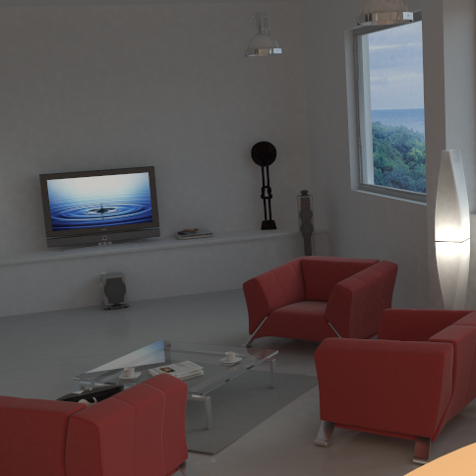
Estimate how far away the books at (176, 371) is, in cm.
649.7
